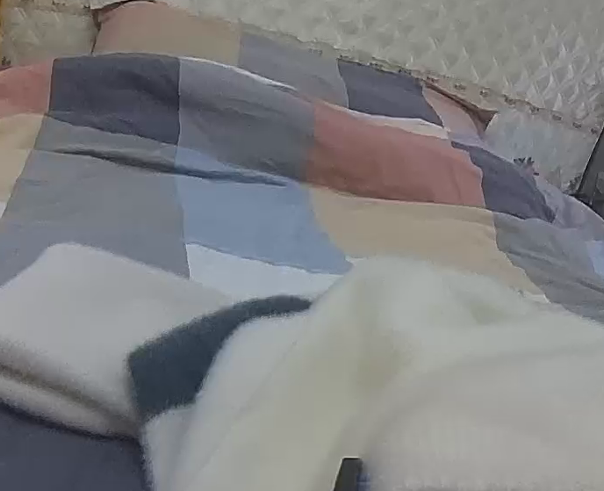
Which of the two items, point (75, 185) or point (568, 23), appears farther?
point (568, 23)

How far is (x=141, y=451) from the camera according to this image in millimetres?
286

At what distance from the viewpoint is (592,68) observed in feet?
3.987

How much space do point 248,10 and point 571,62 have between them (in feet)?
2.099

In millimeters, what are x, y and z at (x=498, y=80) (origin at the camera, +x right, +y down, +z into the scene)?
(359, -317, 1172)

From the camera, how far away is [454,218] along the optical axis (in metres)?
0.795

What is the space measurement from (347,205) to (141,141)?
0.247 metres

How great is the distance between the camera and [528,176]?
958 millimetres

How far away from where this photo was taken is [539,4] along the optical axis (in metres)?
1.146

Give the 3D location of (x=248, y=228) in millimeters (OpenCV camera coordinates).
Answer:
(-51, -16, 618)

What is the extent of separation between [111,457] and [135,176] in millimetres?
422

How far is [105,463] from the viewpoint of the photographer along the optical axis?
27.6 cm

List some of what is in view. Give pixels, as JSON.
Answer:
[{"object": "fluffy white garment", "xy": [473, 378]}, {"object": "dark grey band", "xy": [210, 342]}]

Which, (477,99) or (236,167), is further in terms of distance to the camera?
(477,99)

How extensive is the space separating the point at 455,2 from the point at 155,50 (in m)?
0.547

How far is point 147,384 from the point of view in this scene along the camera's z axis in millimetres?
283

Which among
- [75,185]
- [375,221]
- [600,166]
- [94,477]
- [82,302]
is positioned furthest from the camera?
[600,166]

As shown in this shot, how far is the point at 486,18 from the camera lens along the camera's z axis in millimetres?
1132
